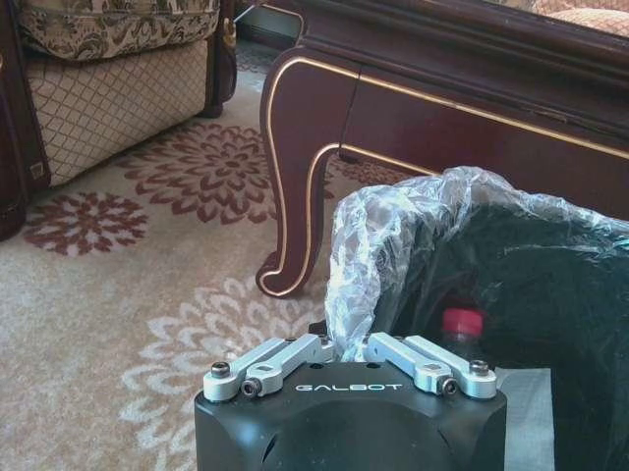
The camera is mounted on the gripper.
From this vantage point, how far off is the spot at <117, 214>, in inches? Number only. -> 31.6
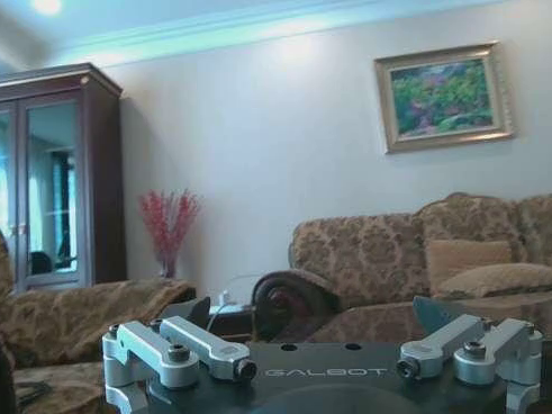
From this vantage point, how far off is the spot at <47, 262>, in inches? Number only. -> 105.2
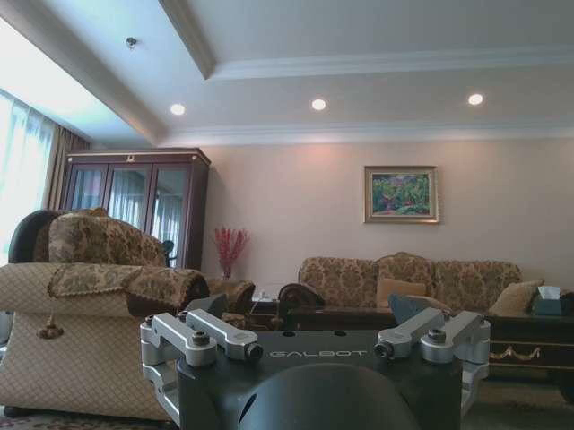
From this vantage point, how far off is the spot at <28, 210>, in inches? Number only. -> 139.1
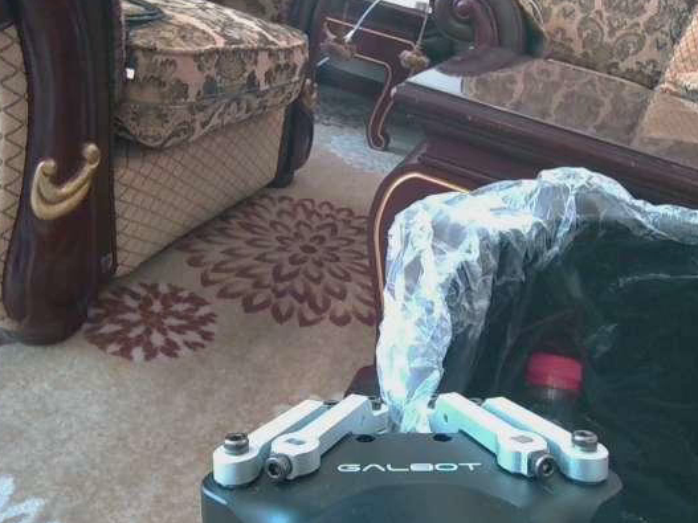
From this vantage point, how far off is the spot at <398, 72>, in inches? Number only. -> 71.7
